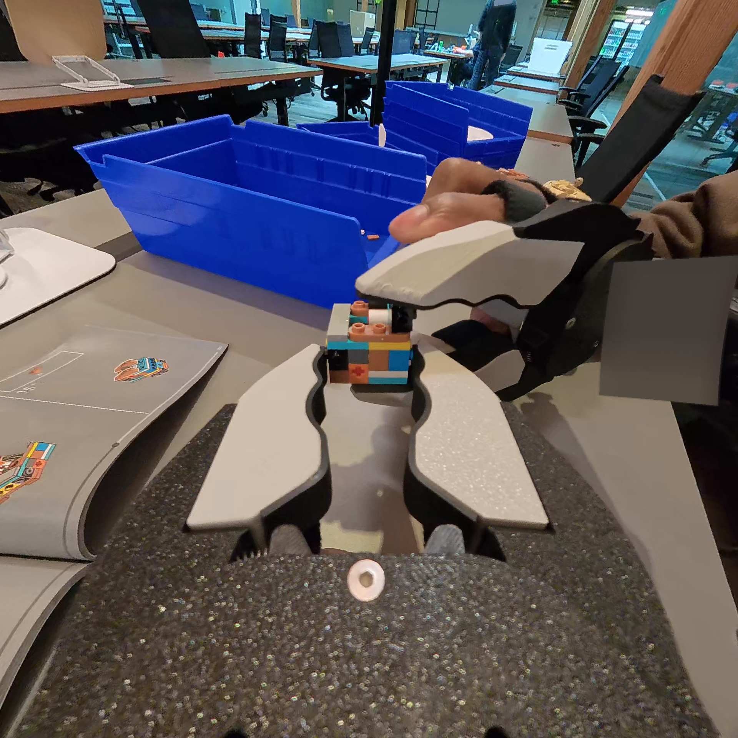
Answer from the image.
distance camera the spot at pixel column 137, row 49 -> 3.524 m
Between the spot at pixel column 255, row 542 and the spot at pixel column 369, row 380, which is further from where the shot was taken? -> The spot at pixel column 369, row 380
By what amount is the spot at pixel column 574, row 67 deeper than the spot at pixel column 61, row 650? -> 3.850 m
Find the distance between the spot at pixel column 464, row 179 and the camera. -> 0.142 m
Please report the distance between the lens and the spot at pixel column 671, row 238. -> 0.263 m
